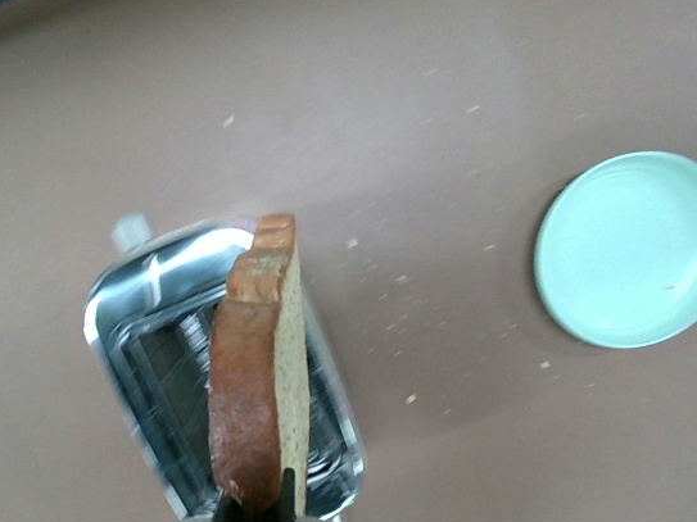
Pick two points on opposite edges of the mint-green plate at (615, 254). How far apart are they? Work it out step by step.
Physical span ≈ 19.5 cm
Edges: (615, 158), (615, 346)
Apparent span = 346 − 158 = 188 px
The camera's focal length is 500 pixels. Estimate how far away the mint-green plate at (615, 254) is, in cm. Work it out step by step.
Depth = focal length × physical span / apparent span = 500 × 19.5 / 188 = 51.9 cm
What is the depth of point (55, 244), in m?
0.532
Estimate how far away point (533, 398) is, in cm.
55.1
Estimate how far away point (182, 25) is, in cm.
49.3
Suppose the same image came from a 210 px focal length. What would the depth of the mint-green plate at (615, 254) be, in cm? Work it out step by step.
Depth = focal length × physical span / apparent span = 210 × 19.5 / 188 = 21.8 cm
